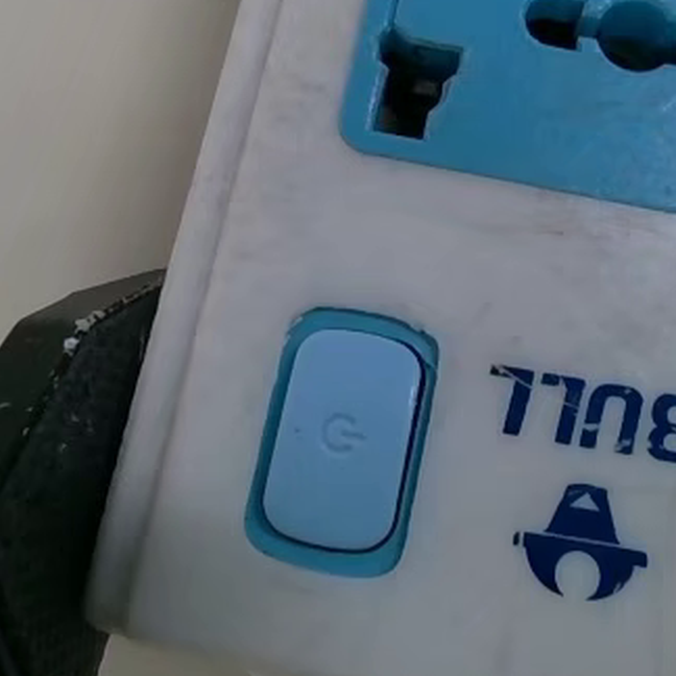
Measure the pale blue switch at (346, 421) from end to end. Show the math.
Actual span: about 1.8 cm
Opposite edges: (322, 546), (365, 332)
Span in pixels = sqrt((365 - 322)^2 + (546 - 332)^2) = 218 px
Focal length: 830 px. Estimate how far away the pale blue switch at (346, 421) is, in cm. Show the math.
Depth = focal length * actual span / span in pixels = 830 * 1.8 / 218 = 6.9 cm
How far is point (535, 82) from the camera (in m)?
0.078
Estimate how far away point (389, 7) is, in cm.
8.0
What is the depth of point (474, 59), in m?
0.079
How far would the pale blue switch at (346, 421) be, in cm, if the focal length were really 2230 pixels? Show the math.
Depth = focal length * actual span / span in pixels = 2230 * 1.8 / 218 = 18.4 cm
